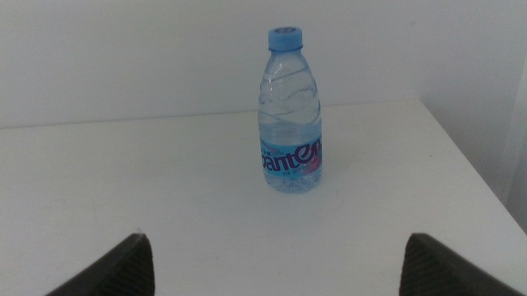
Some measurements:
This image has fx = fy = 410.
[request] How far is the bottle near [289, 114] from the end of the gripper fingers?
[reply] 11.2 in
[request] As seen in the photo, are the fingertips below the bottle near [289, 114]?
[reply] yes
